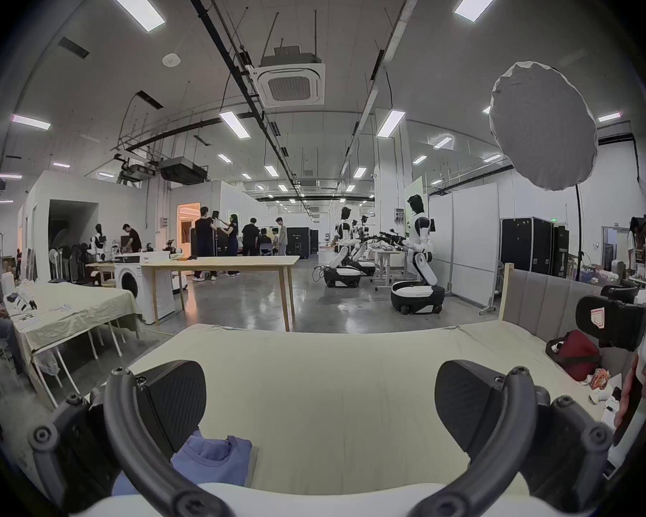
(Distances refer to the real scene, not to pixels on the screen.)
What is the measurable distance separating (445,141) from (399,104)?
8.774 ft

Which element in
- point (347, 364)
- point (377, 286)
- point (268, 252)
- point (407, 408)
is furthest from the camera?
point (268, 252)

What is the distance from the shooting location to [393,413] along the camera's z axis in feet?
1.51

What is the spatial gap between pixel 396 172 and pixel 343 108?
2566mm

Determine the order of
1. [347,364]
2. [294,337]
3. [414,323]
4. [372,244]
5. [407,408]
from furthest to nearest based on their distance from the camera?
[372,244], [414,323], [294,337], [347,364], [407,408]

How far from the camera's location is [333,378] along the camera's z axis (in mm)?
659

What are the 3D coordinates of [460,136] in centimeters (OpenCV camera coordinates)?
(518.9, -467.4, 567.1)

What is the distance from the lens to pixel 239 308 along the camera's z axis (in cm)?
269.5

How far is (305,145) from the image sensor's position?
740.8 cm

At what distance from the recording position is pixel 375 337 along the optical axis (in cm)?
98.1

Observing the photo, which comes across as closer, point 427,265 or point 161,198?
point 427,265

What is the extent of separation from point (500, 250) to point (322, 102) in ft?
14.88

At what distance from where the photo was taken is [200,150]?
6.78m

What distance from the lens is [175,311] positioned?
227.9 cm

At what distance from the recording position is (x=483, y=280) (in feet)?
7.53

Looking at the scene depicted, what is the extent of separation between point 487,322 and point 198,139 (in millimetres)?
9191

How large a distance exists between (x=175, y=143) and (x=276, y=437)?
28.721ft

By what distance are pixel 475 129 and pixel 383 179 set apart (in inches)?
167.83

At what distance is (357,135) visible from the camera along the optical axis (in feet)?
17.77

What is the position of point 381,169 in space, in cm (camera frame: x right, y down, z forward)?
(173.9, -267.9, 556.9)

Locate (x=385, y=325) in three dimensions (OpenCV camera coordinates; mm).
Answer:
(701, 749, 2128)

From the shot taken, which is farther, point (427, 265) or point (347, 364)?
point (427, 265)

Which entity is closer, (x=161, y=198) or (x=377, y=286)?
(x=377, y=286)
